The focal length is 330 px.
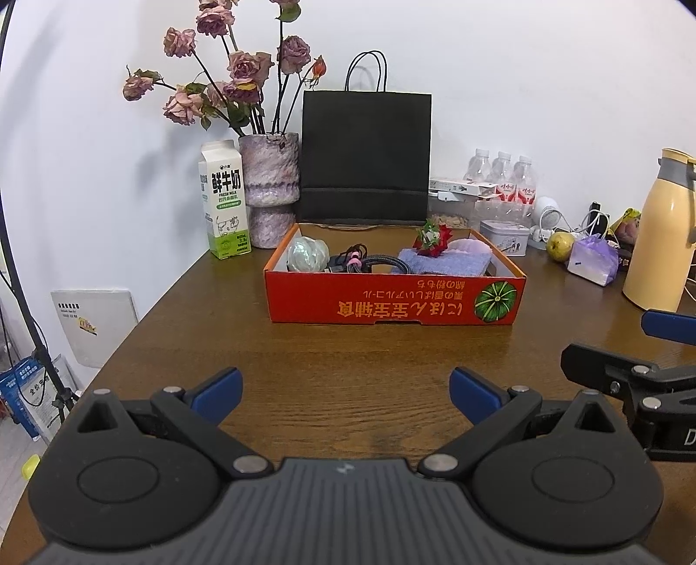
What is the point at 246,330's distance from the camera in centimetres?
39.2

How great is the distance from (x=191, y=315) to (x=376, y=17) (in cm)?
73.0

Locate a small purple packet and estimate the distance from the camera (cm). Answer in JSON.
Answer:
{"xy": [594, 261], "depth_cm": 52.3}

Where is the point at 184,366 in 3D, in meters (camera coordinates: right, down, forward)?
(-0.180, 0.085, 0.323)

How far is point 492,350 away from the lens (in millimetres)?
351

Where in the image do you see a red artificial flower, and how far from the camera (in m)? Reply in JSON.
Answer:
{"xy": [431, 237], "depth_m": 0.464}

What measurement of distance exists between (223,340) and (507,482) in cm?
36.8

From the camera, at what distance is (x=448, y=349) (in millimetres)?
358

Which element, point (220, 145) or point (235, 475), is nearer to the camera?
point (235, 475)

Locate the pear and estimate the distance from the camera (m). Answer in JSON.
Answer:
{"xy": [558, 246], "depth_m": 0.607}

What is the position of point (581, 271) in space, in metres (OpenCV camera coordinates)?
(0.492, -0.038, 0.551)

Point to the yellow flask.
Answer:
(657,235)

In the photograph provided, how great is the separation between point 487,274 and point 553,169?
1.612 feet

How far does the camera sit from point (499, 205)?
0.694 metres

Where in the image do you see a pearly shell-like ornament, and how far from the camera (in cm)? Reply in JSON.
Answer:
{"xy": [307, 254], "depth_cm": 45.2}

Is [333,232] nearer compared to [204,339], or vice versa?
[204,339]

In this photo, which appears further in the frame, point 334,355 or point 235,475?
point 334,355

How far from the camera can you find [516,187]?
682mm

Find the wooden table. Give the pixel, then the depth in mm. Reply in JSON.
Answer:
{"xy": [348, 348], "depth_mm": 362}

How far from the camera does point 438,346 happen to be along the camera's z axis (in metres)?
0.363

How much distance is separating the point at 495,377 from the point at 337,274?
0.209 metres

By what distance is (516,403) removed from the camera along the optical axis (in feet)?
0.273

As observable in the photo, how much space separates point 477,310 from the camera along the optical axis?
38.8 centimetres
